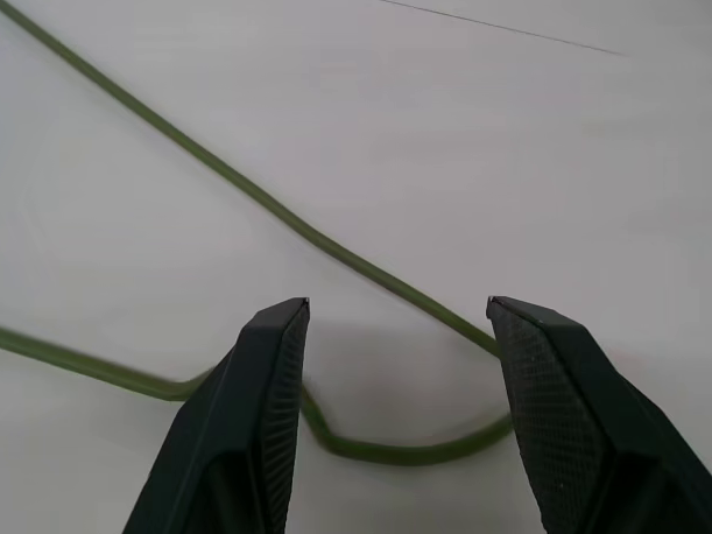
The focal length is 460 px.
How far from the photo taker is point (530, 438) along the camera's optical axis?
7.8 cm

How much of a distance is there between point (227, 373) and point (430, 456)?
68 millimetres

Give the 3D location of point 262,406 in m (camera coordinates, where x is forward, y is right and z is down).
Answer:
(0.063, -0.013, 0.019)

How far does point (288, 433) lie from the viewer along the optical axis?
74 mm

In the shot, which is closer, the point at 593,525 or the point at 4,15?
the point at 593,525

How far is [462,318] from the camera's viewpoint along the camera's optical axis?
0.479 ft

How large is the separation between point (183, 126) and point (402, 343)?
4.37 inches

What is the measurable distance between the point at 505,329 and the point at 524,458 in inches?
0.97

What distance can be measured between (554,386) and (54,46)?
0.207 meters

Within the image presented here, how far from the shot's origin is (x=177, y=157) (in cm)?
16.1

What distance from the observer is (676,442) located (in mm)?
60

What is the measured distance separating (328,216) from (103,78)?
102 mm

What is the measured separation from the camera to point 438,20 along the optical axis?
0.239 meters

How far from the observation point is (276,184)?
16.3 cm

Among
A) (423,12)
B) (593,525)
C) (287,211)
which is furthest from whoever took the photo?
(423,12)

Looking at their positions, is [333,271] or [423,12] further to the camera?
[423,12]

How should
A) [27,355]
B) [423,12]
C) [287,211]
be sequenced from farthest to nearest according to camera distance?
1. [423,12]
2. [287,211]
3. [27,355]

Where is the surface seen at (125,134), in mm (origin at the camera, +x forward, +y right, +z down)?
(162, -82, -47)

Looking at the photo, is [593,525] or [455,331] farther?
[455,331]

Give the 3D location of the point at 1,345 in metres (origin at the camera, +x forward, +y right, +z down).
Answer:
(0.113, -0.089, 0.020)

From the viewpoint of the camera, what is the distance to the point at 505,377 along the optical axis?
94mm

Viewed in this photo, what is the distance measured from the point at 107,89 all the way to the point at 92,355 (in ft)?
0.352

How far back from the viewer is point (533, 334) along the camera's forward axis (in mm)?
79
